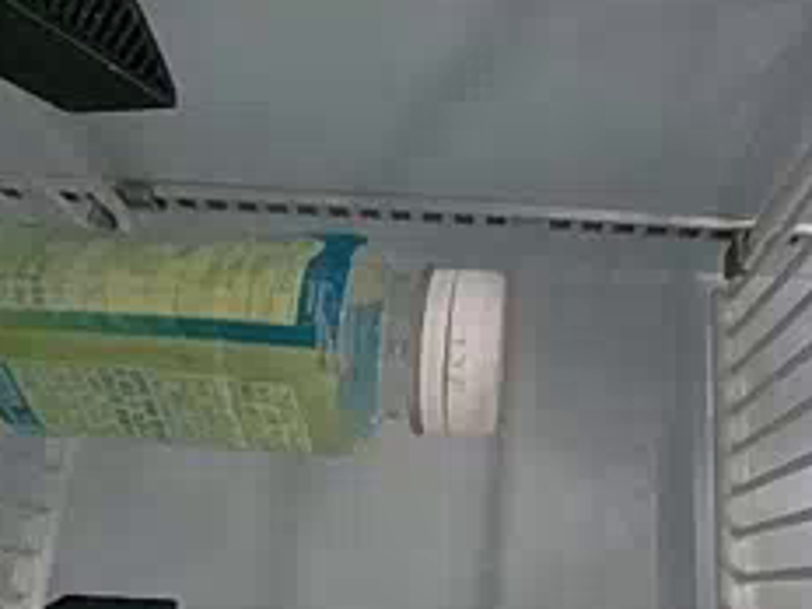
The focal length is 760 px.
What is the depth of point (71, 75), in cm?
14.6
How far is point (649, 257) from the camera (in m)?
0.351
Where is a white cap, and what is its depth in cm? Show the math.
Pixel: (463, 355)
Opposite edges: (460, 271), (460, 432)
Apparent size = 432 - 271 = 161 px
Physical size: about 3.6 cm
Depth = focal length * physical size / apparent size = 760 * 3.6 / 161 = 17.0 cm
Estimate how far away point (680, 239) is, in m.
0.337
